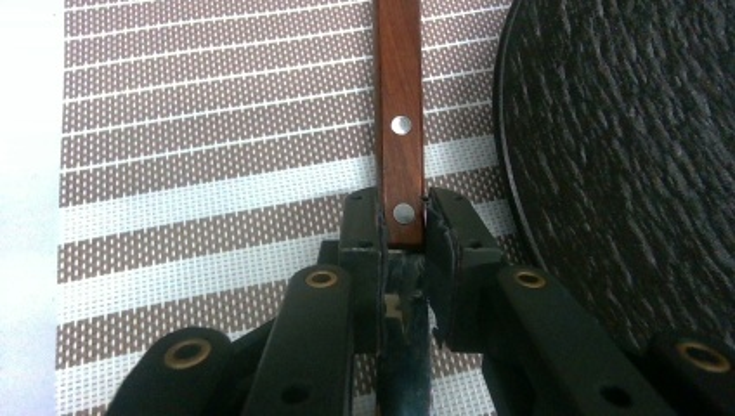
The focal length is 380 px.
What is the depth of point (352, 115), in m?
0.126
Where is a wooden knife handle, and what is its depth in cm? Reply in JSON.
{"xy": [399, 103], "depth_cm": 10.0}
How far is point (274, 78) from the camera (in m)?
0.129
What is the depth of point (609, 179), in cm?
10.7
